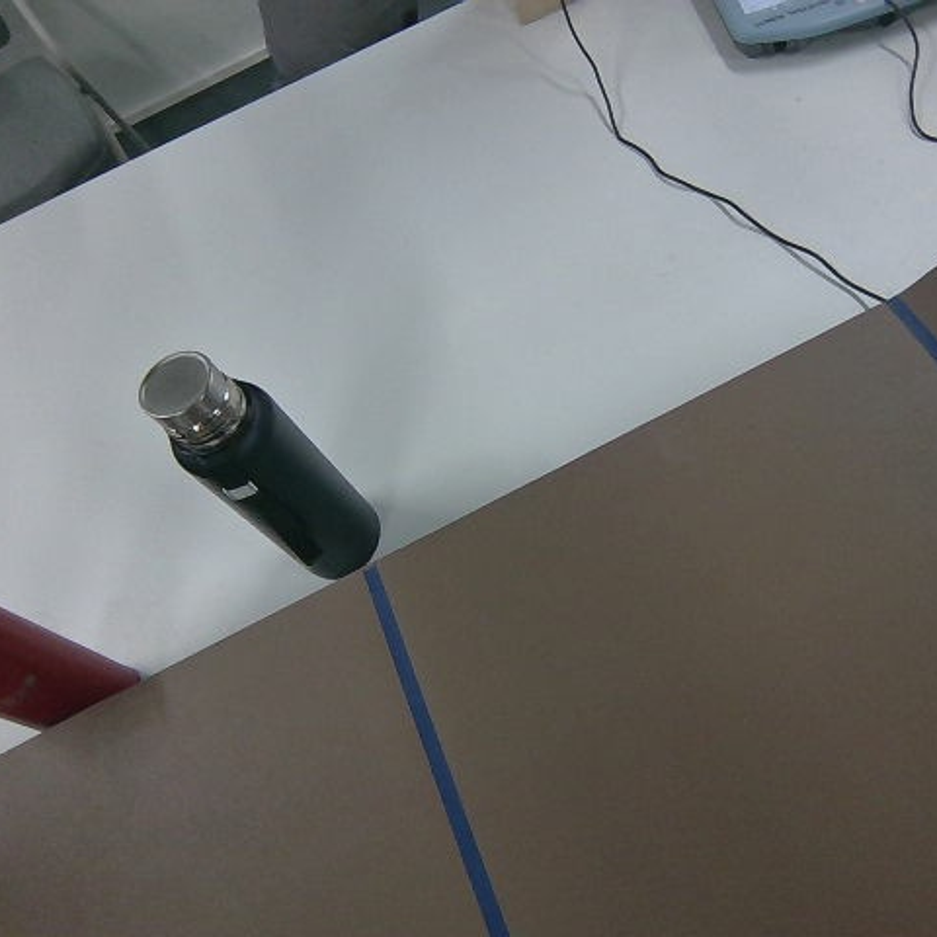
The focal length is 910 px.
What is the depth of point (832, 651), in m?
0.52
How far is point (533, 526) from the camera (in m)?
0.59
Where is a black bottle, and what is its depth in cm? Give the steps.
Location: (233, 438)
Opposite edges: (224, 499), (296, 427)
Size in the image = √((296 − 224)² + (499 − 427)²) = 102 px
True size ≈ 6.6 cm
Depth = focal length × true size ÷ size in the image = 910 × 6.6 ÷ 102 = 58.9 cm
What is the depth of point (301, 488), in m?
0.61
